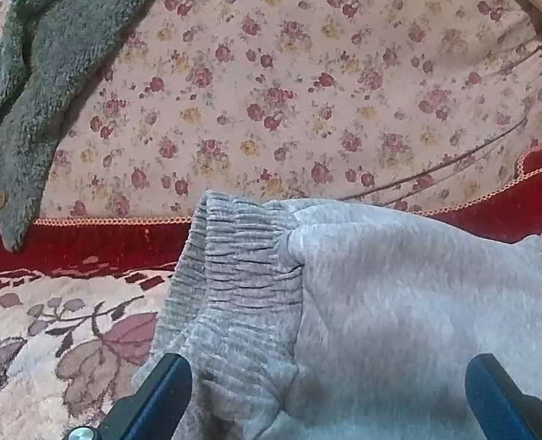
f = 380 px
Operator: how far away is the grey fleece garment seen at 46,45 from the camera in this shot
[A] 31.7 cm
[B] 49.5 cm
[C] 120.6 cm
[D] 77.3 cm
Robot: [B] 49.5 cm
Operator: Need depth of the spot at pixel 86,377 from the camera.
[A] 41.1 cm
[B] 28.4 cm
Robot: [B] 28.4 cm
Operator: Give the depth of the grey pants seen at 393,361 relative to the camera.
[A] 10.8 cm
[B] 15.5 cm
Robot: [B] 15.5 cm
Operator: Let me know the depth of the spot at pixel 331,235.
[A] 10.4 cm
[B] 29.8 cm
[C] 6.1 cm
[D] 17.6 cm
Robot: [D] 17.6 cm
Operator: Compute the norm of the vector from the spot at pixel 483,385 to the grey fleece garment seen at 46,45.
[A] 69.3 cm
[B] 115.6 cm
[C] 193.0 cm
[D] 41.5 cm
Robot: [A] 69.3 cm
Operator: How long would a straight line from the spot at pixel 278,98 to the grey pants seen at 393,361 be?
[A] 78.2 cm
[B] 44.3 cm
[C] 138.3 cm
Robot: [B] 44.3 cm
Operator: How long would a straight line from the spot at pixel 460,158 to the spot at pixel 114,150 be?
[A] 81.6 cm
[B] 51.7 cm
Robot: [B] 51.7 cm
